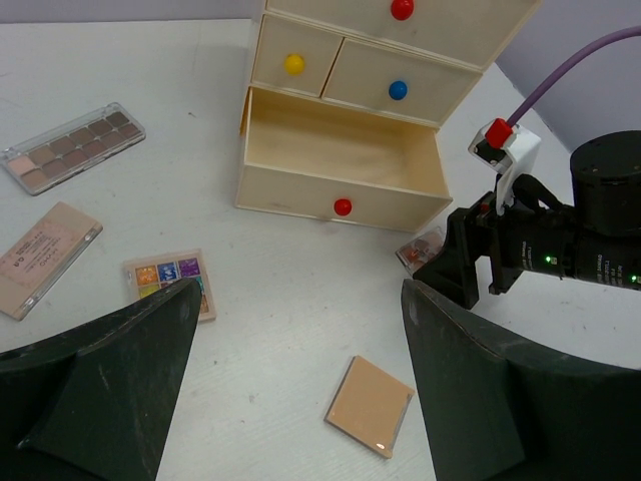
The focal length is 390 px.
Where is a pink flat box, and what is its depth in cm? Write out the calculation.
Pixel: (46, 259)
Endpoints: (19, 240), (59, 276)
Span in pixels = sqrt((59 - 19)**2 + (276 - 240)**2) = 54 px
Actual span ~ 4.7 cm
Depth = focal length * actual span / span in pixels = 390 * 4.7 / 54 = 33.9 cm
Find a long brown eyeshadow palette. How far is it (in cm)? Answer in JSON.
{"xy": [72, 146], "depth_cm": 39.9}
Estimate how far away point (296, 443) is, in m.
0.337
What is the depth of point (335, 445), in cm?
34.6
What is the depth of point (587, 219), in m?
0.289
